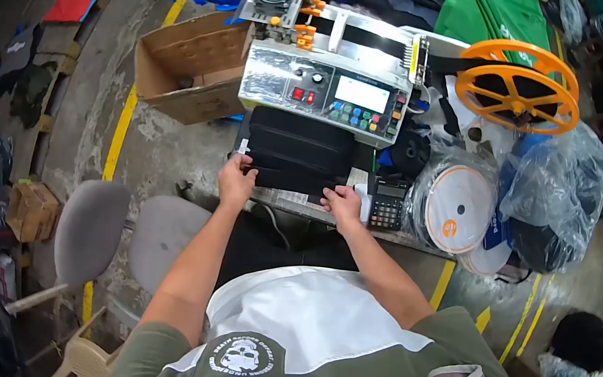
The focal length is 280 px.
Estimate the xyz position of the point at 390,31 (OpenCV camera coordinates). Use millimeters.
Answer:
(239, -406, 623)

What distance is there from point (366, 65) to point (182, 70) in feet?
2.567

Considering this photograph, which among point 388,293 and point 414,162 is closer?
point 388,293

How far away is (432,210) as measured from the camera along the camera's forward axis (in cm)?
70.1

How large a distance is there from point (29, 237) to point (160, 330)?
5.884ft

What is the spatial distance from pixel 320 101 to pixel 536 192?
634 mm

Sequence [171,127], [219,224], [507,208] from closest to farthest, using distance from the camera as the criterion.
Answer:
[219,224], [507,208], [171,127]

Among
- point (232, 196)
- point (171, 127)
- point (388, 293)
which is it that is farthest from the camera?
point (171, 127)

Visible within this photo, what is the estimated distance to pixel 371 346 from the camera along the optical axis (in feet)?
0.826

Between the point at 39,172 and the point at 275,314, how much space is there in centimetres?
222.4

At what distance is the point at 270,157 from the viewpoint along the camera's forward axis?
74.1cm

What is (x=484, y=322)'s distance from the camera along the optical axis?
146.5 centimetres

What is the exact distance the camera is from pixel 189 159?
144.1 cm

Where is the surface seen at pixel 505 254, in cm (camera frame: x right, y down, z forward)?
(76.4, 23.7, 81.5)

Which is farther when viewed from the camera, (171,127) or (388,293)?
(171,127)

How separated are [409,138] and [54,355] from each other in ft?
8.286

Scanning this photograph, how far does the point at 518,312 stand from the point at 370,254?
76.94 inches

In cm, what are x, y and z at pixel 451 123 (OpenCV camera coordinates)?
(48.6, -20.8, 79.3)

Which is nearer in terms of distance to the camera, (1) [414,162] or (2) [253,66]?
(2) [253,66]

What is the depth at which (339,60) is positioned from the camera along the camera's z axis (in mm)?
608

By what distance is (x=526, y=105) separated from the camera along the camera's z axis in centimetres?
51.3

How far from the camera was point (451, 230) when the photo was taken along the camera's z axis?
70.8cm

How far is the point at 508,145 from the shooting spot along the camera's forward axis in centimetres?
76.8
